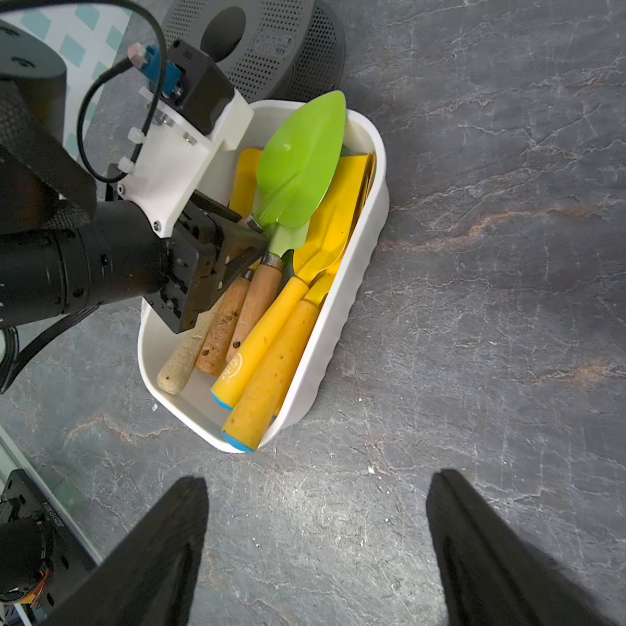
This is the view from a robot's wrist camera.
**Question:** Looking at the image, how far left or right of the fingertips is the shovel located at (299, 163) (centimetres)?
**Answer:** 1.5 centimetres left.

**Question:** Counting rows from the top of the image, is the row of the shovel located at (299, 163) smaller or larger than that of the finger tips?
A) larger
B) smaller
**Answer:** B

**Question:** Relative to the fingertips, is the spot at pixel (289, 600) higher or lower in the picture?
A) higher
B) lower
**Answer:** B

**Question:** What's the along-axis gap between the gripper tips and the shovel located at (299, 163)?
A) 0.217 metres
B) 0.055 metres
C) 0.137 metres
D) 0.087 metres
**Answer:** A

